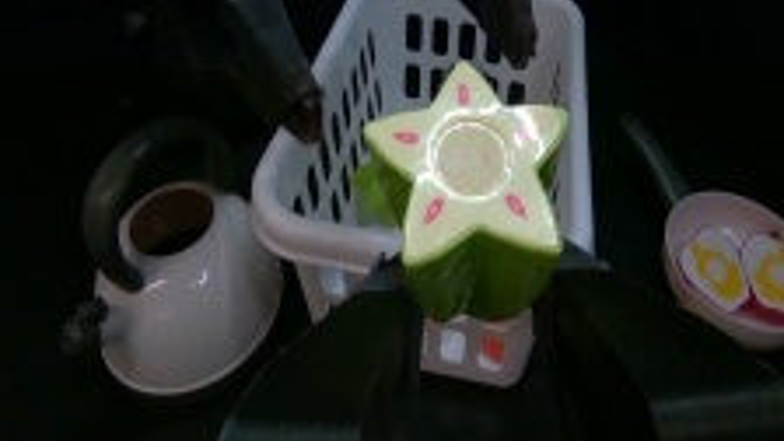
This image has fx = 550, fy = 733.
Confirm or deny: the kettle at 183,292 is wider than 200 mm. Return JSON.
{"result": false}
Tell me how far into the scene the white basket at 393,43 sits, measured from the camera. (in mm) Return JSON.
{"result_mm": 520}
What's the 3D distance the kettle at 183,292 to the white basket at 393,43, in mm? Return JSON.
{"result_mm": 261}
How far is the kettle at 183,292 from where the picture was taken, in mm? Return JSON.
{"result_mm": 341}
